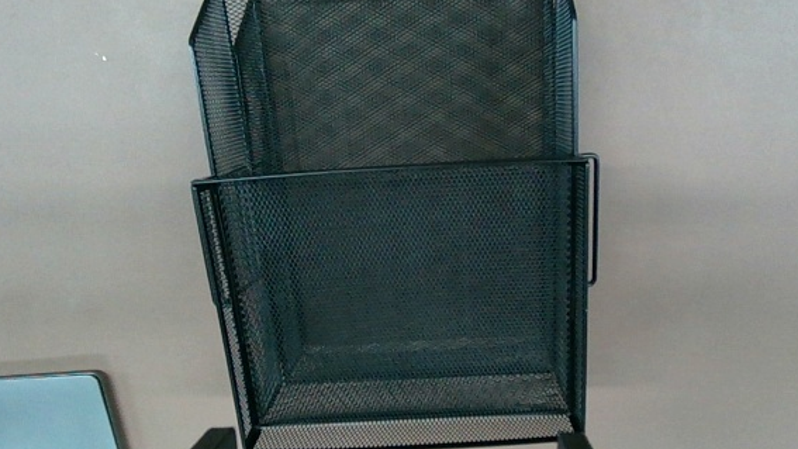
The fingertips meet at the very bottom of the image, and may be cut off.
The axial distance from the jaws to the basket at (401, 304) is thirty-five centimetres.
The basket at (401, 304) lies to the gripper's left.
